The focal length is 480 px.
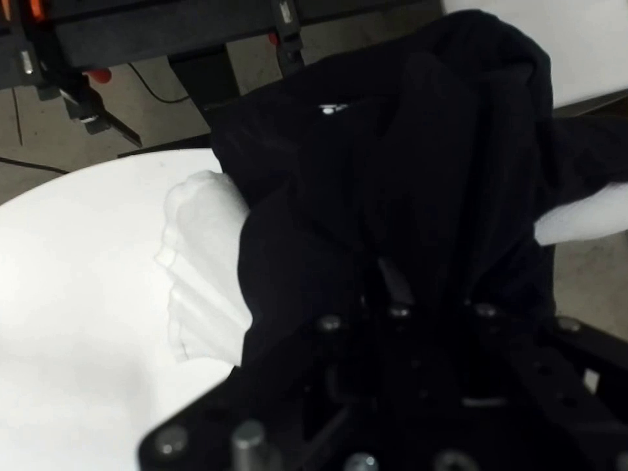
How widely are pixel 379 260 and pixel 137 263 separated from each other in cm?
47.2

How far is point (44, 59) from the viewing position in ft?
1.28

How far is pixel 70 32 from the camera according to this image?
42.3 cm

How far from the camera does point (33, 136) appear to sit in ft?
4.35

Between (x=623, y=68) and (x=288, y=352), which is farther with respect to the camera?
(x=623, y=68)

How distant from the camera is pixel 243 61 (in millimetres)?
1321

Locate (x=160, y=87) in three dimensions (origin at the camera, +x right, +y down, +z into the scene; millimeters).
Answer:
(-413, -398, 1301)

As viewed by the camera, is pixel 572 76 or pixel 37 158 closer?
pixel 572 76

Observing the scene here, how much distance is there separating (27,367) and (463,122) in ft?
1.94

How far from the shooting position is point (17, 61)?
0.38 metres

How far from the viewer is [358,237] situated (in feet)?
0.55

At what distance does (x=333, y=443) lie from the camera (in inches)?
3.48

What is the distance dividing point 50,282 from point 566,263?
1401mm

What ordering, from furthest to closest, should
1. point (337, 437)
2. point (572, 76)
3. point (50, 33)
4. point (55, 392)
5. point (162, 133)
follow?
1. point (162, 133)
2. point (572, 76)
3. point (55, 392)
4. point (50, 33)
5. point (337, 437)

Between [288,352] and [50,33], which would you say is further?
[50,33]

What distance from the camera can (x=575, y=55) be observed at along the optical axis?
38.15 inches

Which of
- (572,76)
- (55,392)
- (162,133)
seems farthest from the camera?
(162,133)

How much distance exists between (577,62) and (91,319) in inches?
39.35

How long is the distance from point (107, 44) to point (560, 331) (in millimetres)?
437

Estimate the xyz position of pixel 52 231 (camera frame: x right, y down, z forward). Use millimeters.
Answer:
(-307, -5, 569)

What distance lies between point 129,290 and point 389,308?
0.50 m

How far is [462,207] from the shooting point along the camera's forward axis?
6.00 inches

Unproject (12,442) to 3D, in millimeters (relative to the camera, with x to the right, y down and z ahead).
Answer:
(-350, 241, 564)
